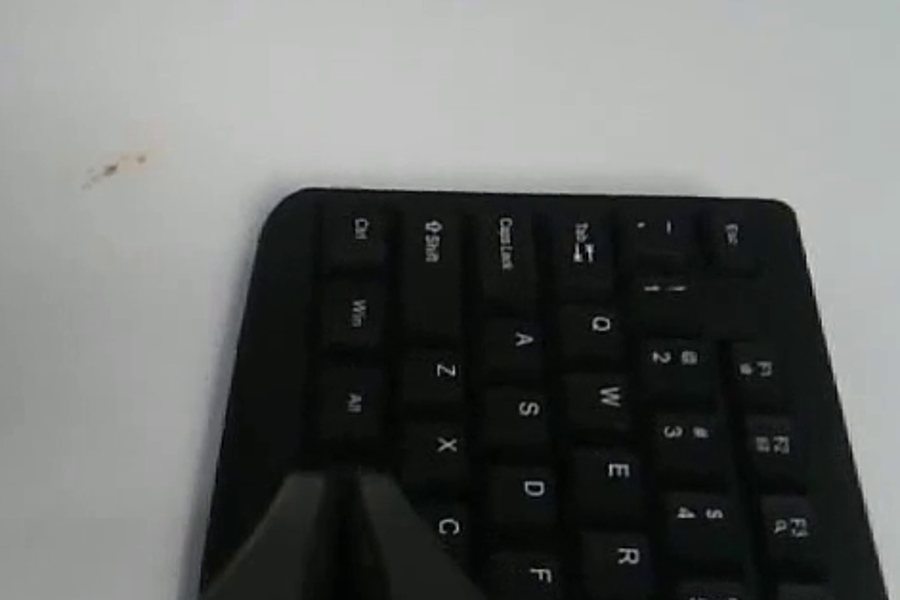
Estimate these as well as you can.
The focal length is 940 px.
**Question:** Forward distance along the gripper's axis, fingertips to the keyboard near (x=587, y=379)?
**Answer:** 102 millimeters.

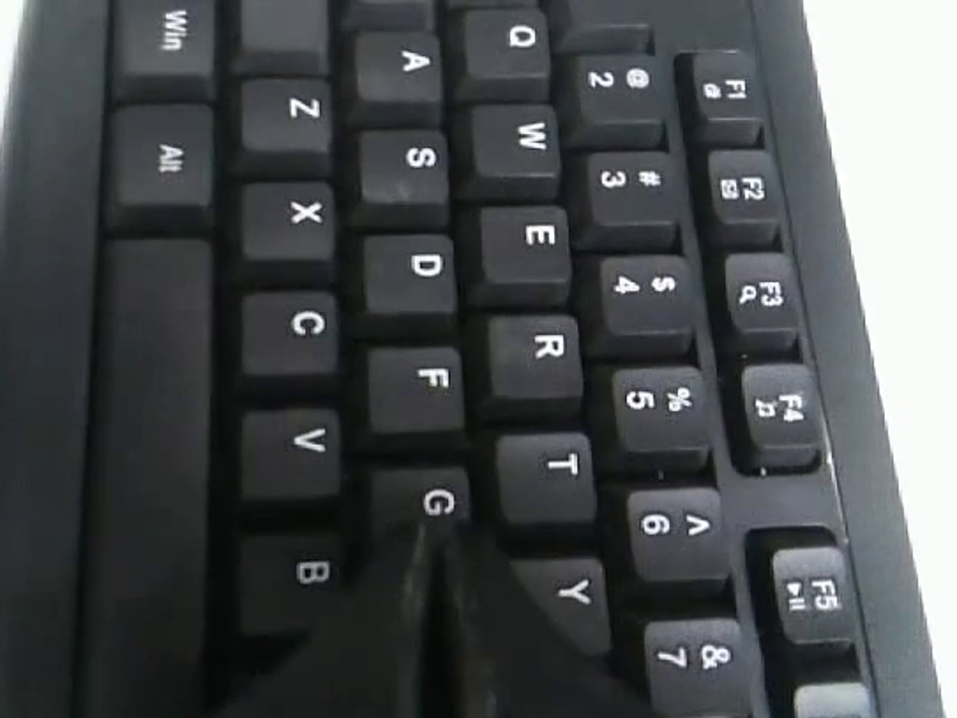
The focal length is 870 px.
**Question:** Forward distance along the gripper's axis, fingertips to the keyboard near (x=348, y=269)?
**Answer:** 36 millimeters.

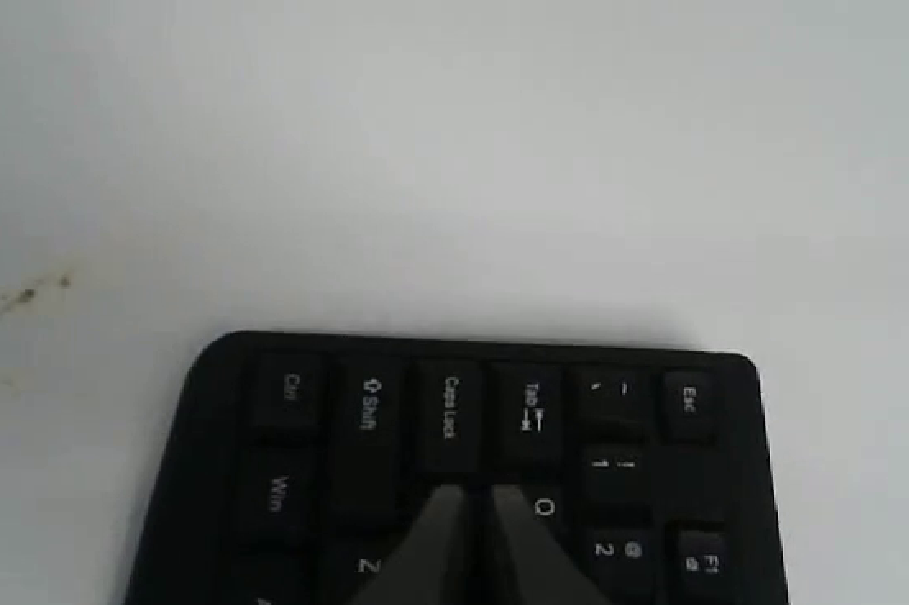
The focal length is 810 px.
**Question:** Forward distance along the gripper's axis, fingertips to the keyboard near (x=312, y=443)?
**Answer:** 66 millimeters.

